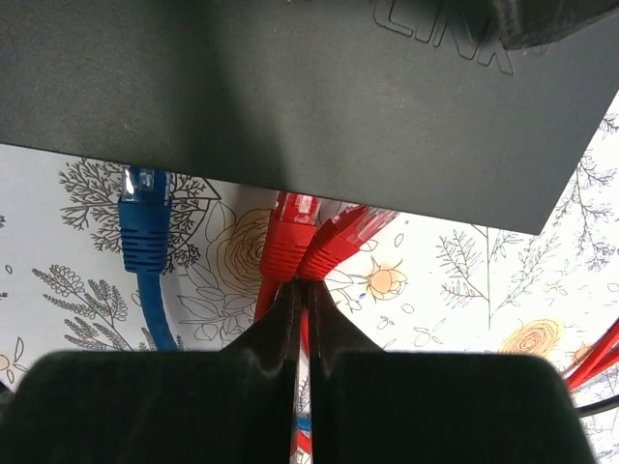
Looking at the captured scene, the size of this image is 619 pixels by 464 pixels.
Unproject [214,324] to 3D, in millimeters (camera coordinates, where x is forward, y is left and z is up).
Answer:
(152, 38, -35)

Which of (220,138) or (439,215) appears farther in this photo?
(439,215)

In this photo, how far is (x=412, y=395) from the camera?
3.2 centimetres

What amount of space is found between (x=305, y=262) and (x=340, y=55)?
0.067 meters

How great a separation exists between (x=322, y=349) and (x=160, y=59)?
70mm

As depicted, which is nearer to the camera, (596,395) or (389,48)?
(389,48)

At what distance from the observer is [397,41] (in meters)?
0.090

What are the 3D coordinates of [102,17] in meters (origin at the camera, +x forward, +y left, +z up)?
(0.075, 0.041, 0.044)

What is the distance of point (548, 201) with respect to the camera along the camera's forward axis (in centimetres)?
12.5

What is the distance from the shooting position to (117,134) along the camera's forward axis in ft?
0.281

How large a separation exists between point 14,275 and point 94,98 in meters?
0.076

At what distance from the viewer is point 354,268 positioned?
157 mm

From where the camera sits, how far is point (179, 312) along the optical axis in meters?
0.145

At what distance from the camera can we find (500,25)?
80mm

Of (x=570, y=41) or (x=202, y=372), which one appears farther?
(x=570, y=41)

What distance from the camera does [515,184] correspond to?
11.9 centimetres

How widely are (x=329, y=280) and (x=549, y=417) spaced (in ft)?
0.414
